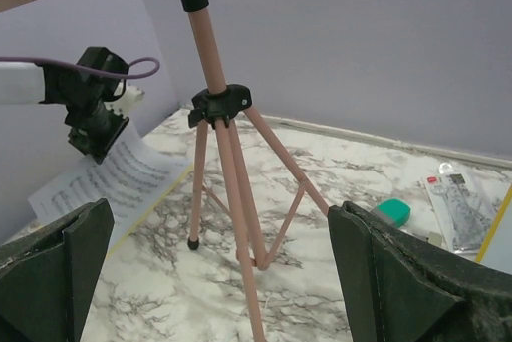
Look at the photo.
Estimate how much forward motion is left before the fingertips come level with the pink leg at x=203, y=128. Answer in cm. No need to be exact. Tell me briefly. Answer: Close to 22 cm.
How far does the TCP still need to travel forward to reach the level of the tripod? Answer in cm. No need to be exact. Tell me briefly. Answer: 22 cm along the approach axis.
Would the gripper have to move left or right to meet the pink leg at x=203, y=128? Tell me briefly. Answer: From what I can see, left.
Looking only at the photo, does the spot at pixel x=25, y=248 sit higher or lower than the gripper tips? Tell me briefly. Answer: The spot at pixel x=25, y=248 is lower in the photo.
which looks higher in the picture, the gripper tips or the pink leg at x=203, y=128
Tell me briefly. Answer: The pink leg at x=203, y=128 is higher in the picture.
